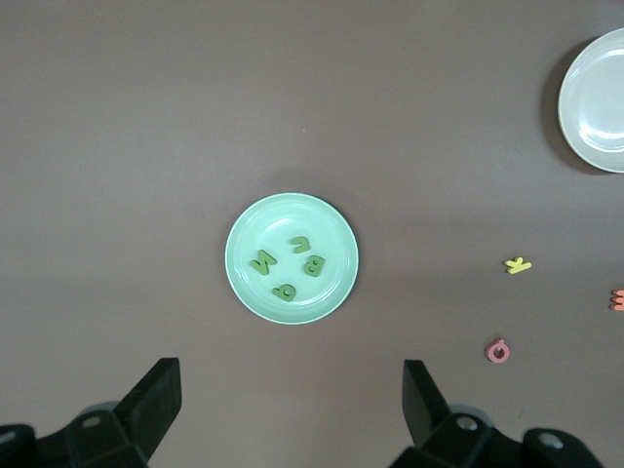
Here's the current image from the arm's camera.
**Determine whether the pale green plate at <245, 249> is positioned at a distance of less than 120 centimetres from the camera. Return a boolean.**
True

**Has point <391, 307> got more than 30 centimetres of space between it and the camera? Return a boolean.**
True

**Is point <46, 370> farther from the camera than point <489, 428>, or is it the other way around?**
Point <46, 370>

**Check whether the distance from the camera to point <53, 390> exceeds 29 centimetres. Return a boolean.**
True

